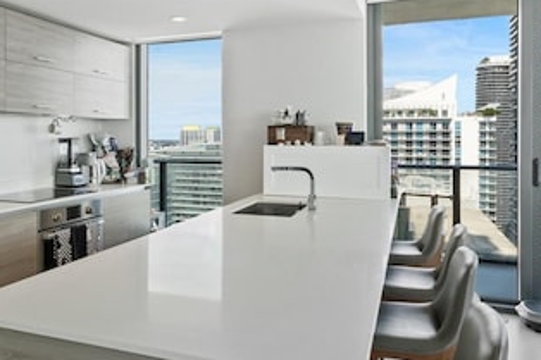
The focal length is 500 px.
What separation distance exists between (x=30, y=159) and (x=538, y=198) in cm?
408

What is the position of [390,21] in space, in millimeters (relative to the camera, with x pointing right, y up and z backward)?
(996, 1362, -4353)

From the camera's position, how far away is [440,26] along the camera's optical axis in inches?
169

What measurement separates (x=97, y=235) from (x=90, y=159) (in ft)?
3.48

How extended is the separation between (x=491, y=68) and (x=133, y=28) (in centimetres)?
299

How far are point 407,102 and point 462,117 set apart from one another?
0.44 m

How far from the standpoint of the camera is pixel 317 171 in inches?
161

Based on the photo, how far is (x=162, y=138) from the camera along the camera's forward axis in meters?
5.18

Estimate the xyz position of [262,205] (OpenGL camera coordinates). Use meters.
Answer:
(-0.07, -0.17, -3.52)

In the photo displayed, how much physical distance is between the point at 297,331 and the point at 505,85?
3.63m

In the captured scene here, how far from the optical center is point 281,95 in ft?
14.7

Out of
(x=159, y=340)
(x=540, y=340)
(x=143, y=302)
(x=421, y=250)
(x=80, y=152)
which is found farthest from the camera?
(x=80, y=152)

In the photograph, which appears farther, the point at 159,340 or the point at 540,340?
the point at 540,340

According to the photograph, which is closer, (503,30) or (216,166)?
(503,30)

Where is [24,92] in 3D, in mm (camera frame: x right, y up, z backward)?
(-1820, 648, -3464)

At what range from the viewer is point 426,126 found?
14.5ft

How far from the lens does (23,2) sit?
129 inches

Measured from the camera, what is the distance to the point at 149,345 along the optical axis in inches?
44.6

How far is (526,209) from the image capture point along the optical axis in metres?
4.22

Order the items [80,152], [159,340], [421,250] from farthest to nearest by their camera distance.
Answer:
[80,152]
[421,250]
[159,340]

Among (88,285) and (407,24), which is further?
(407,24)

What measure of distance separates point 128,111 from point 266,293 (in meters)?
3.83

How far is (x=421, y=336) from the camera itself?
1.98 m
